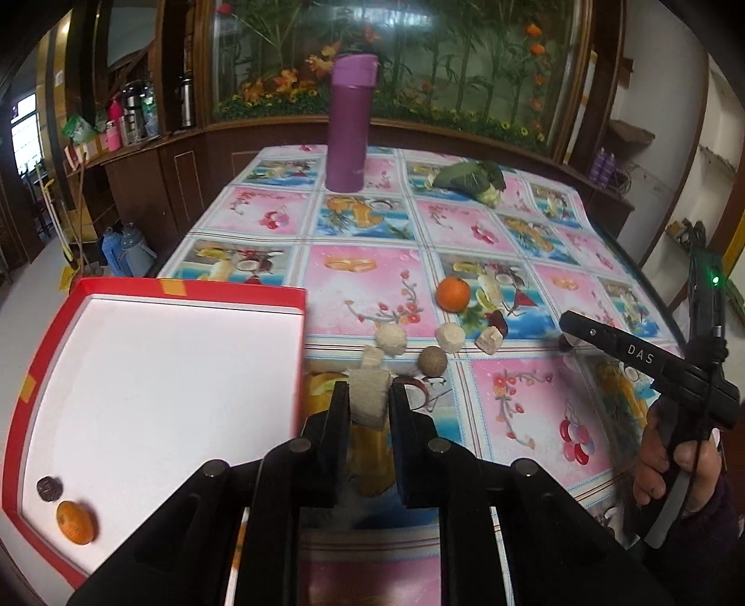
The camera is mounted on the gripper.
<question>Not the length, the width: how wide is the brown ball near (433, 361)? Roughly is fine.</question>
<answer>Approximately 2 centimetres.</answer>
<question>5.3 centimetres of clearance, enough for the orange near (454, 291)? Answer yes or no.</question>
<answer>yes</answer>
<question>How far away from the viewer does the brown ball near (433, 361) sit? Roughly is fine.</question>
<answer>Looks like 21 centimetres.</answer>
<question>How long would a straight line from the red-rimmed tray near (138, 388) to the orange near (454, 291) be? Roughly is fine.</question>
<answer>approx 28 centimetres</answer>
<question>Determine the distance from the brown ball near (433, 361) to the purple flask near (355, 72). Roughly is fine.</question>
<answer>Estimated: 37 centimetres.</answer>
